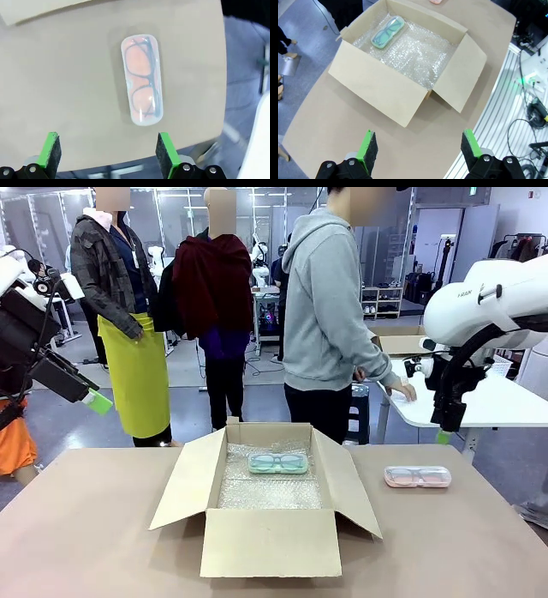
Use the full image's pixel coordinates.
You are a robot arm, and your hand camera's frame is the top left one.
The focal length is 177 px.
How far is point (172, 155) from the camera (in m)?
0.107
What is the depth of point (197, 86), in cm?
33.8
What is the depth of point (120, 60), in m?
0.305
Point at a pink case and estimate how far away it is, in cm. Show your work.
Location: (142, 79)
Edge pixels: (126, 82), (160, 77)
Span in pixels = √((160 − 126)² + (82 − 77)²) = 34 px
Real span ≈ 6.5 cm
Distance from the camera = focal length × real span ÷ span in pixels = 177 × 6.5 ÷ 34 = 33.8 cm
